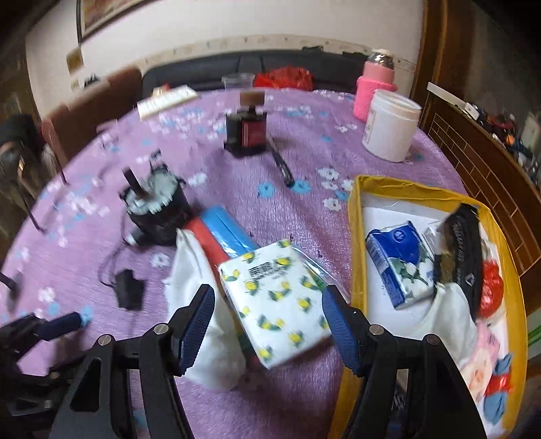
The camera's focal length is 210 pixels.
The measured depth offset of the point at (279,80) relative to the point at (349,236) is 72.6 centimetres.
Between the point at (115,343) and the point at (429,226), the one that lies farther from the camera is the point at (429,226).
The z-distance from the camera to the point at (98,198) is 24.5 centimetres.
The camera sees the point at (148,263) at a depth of 18.2 centimetres.
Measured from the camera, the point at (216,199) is 22.8 centimetres away.
